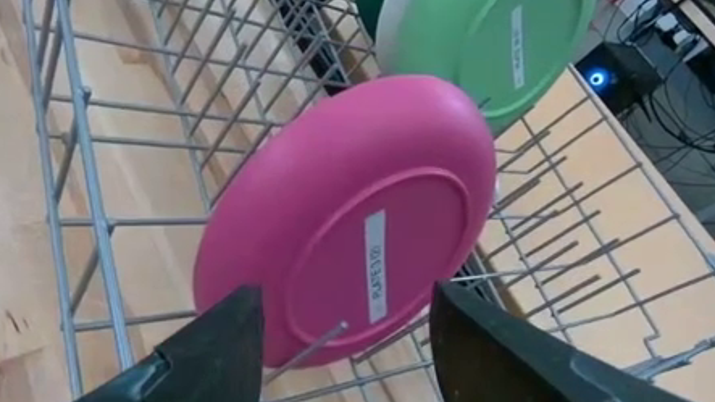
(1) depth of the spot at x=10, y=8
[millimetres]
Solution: 405
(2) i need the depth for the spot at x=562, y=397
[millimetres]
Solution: 64
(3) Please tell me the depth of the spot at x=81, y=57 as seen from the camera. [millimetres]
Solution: 421
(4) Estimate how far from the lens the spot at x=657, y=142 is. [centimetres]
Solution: 361.3
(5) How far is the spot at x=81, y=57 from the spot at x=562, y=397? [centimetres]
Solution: 46.2
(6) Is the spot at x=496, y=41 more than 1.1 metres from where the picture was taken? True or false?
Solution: false
